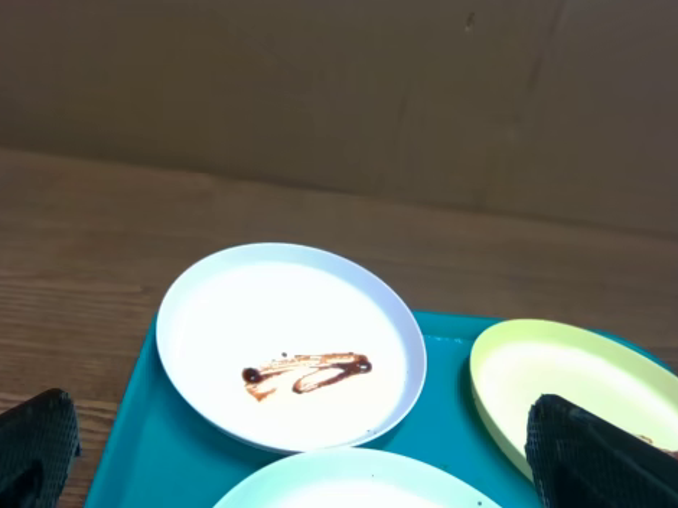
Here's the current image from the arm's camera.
The straight-line distance between the gripper tips and the yellow-green plate at (537, 357) is 34.8 centimetres.
The z-distance from the camera to the tray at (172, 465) is 25.5 centimetres.
In the plane at right angles to the fingers, the tool must move to align with the tray by 7.1 centimetres to the left and 14.6 centimetres down.
Depth-wise, along the approach, the white plate at (270, 299) lies in front of the fingers by 24.4 centimetres.
To line the gripper up with the white plate at (270, 299), it needs to move 2.6 centimetres to the left.
